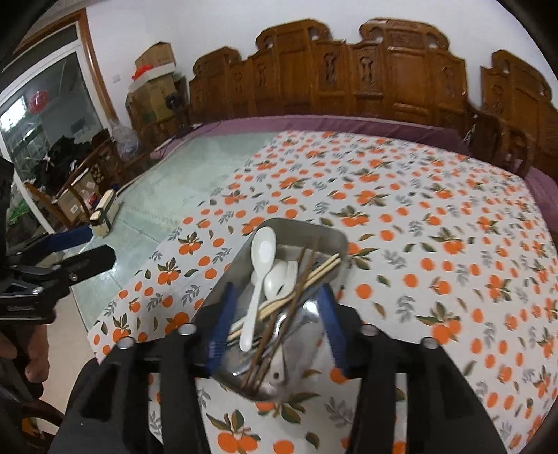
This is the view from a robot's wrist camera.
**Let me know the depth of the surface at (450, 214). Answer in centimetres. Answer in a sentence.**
Seen from the camera, the surface at (450, 214) lies at a depth of 29.1 centimetres.

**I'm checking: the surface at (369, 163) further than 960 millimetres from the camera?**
No.

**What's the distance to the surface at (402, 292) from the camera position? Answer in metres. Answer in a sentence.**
Relative to the camera, the surface at (402, 292) sits at a depth of 0.229 metres.

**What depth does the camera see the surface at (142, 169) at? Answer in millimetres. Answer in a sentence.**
The z-distance from the camera to the surface at (142, 169) is 1542 millimetres.

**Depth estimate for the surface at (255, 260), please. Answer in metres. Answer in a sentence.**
The surface at (255, 260) has a depth from the camera of 0.266 metres.

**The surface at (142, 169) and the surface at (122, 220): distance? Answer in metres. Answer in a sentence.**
The surface at (122, 220) lies at a distance from the surface at (142, 169) of about 1.339 metres.

